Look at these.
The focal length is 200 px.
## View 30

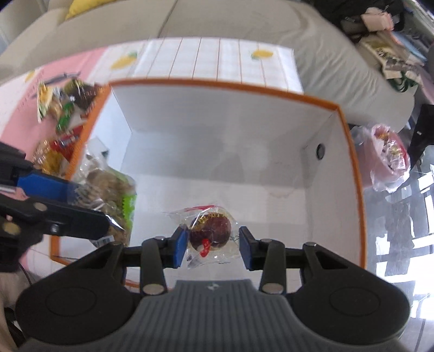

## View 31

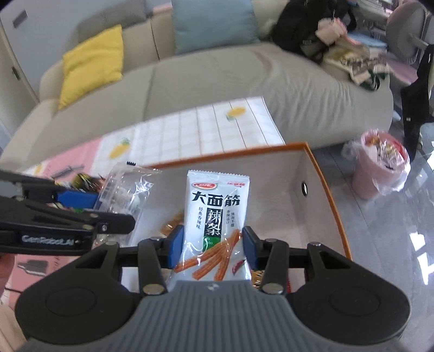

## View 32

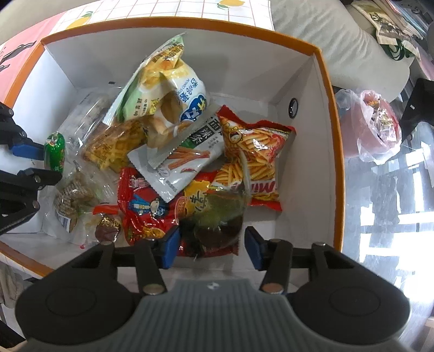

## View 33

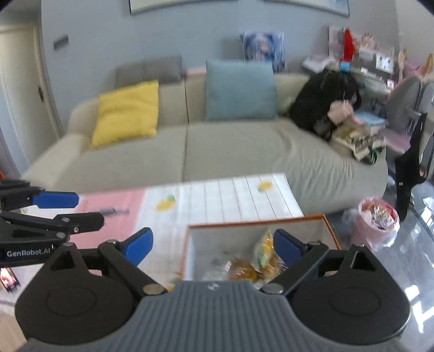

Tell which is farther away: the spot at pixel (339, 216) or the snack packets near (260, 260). The spot at pixel (339, 216)
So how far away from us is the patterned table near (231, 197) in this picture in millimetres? Around 643 millimetres
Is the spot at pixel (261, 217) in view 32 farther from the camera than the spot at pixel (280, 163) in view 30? Nope
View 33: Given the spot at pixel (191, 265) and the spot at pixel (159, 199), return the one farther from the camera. The spot at pixel (159, 199)
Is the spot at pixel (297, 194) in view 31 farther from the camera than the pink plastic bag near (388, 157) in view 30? Nope
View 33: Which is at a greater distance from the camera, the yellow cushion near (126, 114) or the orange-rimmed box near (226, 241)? The yellow cushion
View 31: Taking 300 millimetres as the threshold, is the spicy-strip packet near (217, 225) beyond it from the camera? Nope
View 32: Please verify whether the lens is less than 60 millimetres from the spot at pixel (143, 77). Nope
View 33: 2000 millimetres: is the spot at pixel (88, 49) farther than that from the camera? Nope
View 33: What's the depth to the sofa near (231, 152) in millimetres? Around 873 millimetres
